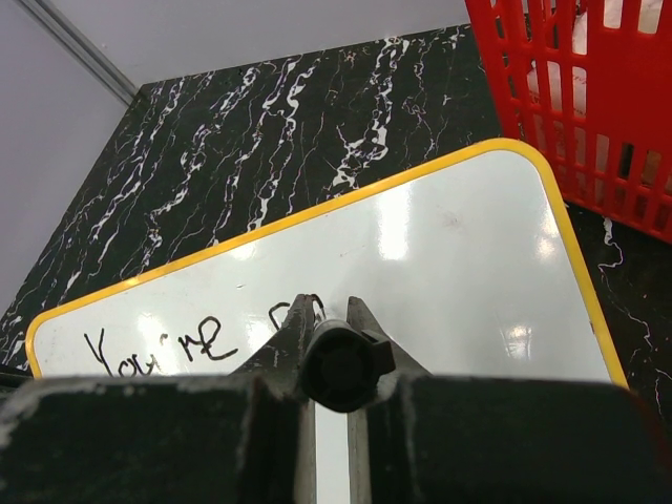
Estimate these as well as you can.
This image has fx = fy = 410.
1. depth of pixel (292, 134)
About 21.3 in.
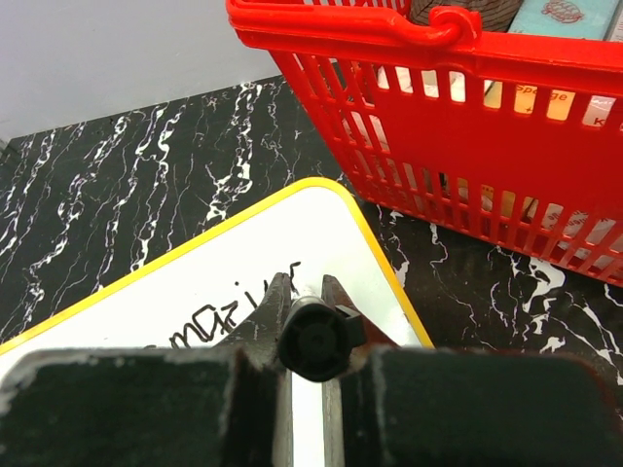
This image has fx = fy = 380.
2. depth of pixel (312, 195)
About 8.9 in.
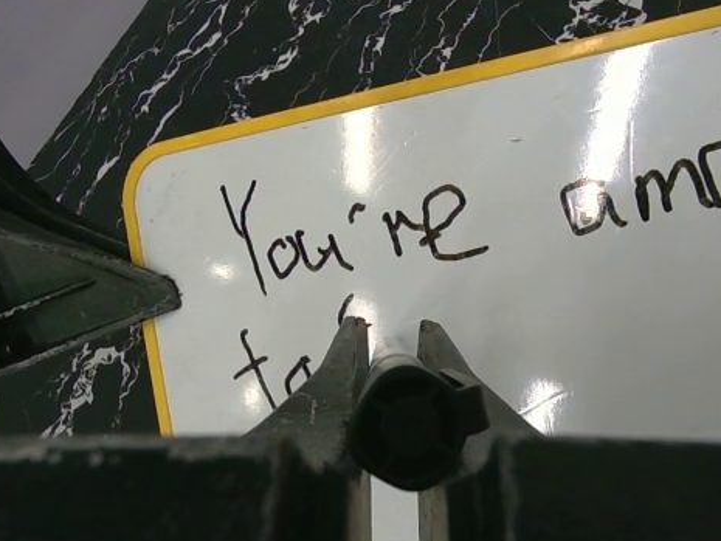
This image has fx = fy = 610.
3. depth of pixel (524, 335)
About 8.0 in.
